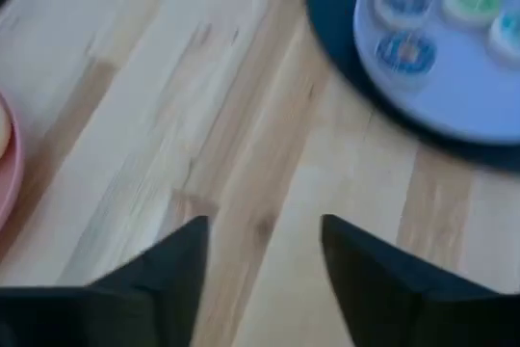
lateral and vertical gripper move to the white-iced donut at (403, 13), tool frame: right by 13 cm and up by 10 cm
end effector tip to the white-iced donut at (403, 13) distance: 27 cm
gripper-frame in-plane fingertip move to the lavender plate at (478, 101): right by 19 cm and up by 3 cm
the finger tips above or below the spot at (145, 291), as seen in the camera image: above
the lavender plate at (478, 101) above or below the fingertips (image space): above
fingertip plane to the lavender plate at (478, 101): 17 cm
